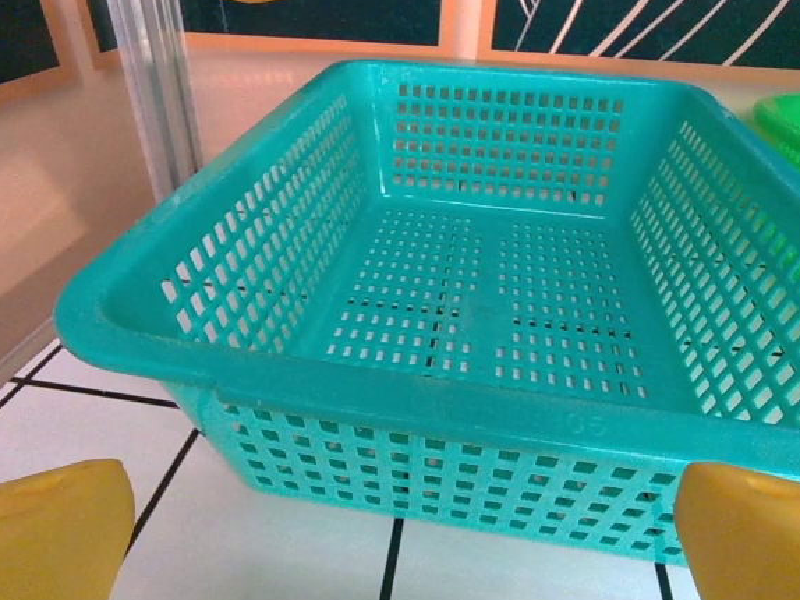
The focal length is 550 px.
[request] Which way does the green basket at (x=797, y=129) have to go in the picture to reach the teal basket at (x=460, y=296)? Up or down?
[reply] Down
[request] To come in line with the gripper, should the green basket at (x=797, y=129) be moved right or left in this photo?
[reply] Left
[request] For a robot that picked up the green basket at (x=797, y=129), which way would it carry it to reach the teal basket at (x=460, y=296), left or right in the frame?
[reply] Left
